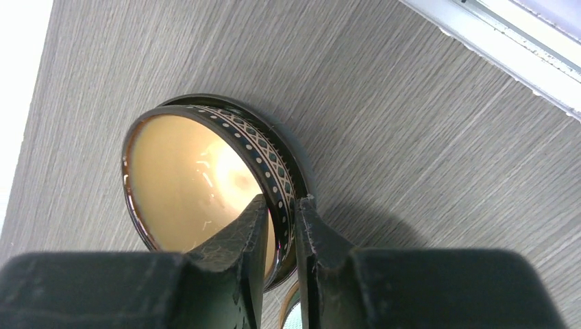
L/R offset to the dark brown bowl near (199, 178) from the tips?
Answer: Left: 5.3 centimetres.
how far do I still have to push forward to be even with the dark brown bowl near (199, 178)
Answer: 3.5 centimetres.
